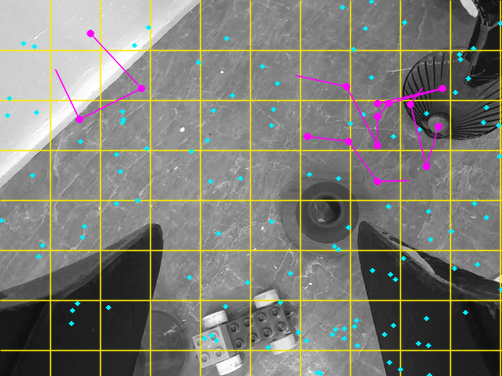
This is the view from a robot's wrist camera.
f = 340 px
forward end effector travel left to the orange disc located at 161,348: 17mm
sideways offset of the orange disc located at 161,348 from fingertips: 106mm to the left
